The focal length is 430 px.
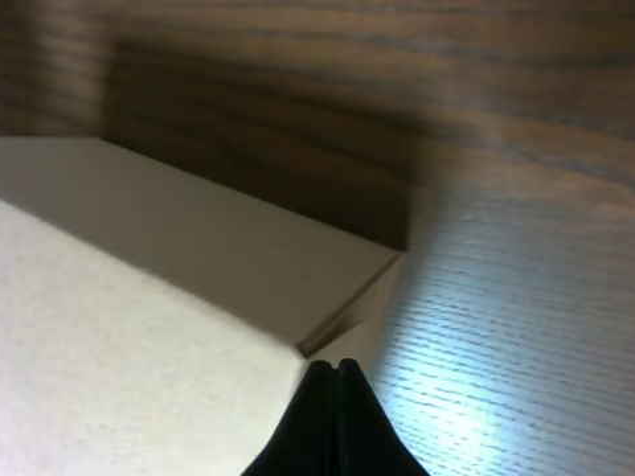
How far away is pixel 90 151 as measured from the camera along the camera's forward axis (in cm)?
22.4

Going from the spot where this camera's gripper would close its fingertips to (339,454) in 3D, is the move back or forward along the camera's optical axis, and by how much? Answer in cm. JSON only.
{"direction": "back", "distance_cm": 3.5}

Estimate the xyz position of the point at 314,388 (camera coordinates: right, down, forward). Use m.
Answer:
(-0.001, 0.028, 0.079)

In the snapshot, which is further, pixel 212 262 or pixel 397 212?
pixel 397 212

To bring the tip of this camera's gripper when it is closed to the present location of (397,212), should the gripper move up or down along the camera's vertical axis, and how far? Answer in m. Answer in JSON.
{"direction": "up", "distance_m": 0.046}

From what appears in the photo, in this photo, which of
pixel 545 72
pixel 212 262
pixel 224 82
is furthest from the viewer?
pixel 224 82

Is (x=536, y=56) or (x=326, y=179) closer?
(x=536, y=56)

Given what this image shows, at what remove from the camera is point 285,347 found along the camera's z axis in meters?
0.101

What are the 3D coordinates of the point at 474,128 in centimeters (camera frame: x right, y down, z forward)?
(6.2, -4.3, 16.7)

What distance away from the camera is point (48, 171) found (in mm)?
177

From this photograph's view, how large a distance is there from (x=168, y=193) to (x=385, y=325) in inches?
4.49

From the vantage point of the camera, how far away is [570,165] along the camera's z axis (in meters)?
0.155

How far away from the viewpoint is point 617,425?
0.165 meters

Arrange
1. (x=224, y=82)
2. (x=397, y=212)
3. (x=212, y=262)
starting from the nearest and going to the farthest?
1. (x=212, y=262)
2. (x=397, y=212)
3. (x=224, y=82)

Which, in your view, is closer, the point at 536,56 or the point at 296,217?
the point at 536,56

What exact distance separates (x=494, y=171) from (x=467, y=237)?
2.9cm

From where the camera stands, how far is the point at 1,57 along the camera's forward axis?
27.7cm

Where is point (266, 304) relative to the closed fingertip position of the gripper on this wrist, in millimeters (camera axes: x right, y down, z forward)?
(-16, -17, 20)

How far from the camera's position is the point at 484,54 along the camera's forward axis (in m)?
0.160

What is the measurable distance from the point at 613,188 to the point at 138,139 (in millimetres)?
229

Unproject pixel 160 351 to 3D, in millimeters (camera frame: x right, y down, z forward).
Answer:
(-43, 31, 118)

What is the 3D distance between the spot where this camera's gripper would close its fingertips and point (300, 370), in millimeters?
9

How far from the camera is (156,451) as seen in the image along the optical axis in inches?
4.96

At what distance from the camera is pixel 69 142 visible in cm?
23.2

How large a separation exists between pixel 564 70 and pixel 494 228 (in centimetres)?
6.2

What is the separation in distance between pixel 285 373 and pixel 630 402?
146 millimetres

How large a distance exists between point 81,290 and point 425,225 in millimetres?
130
